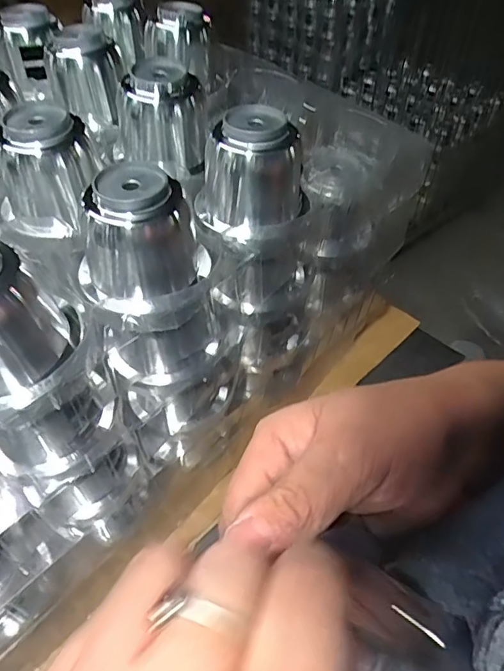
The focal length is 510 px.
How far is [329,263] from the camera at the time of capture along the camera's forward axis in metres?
0.507

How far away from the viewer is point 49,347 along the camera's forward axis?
1.006 feet

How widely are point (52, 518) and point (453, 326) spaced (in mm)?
1521

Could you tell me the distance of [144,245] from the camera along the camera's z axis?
32.1cm

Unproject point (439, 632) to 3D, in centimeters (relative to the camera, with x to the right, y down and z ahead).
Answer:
(6.0, 9.5, 16.3)

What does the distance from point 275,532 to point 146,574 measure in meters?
0.058

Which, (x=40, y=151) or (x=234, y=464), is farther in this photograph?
(x=234, y=464)

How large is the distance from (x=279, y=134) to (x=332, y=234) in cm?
14.3

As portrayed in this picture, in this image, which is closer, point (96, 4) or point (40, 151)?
point (40, 151)

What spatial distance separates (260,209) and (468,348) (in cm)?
155.4

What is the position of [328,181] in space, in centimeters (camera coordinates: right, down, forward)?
(6.8, -13.6, 45.2)

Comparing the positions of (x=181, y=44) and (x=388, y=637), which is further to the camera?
(x=181, y=44)

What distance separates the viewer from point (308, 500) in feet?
0.558

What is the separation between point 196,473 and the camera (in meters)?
0.482

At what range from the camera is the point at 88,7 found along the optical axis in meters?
0.572

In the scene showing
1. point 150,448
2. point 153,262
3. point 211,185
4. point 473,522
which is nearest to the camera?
point 473,522

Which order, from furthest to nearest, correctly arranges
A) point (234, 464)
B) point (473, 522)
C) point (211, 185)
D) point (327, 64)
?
point (327, 64) > point (234, 464) > point (211, 185) > point (473, 522)

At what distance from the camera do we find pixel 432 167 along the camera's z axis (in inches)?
82.24

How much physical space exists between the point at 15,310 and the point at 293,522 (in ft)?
0.641

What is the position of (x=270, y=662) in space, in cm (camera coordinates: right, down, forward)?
(0.4, 6.4, 10.0)

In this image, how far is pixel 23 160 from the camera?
1.175ft

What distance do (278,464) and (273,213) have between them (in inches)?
9.94

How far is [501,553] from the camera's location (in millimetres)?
171
